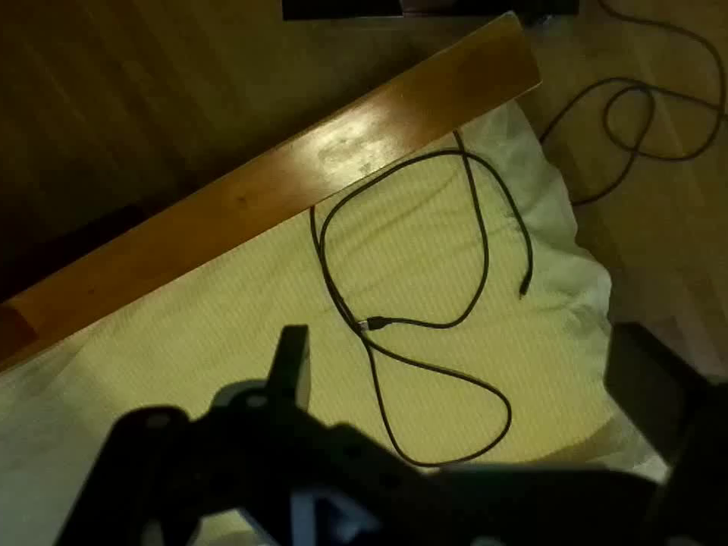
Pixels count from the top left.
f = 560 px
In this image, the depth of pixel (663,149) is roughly 1301 millimeters.
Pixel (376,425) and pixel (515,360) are 202 millimeters apart.
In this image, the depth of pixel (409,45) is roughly 1188 millimeters.
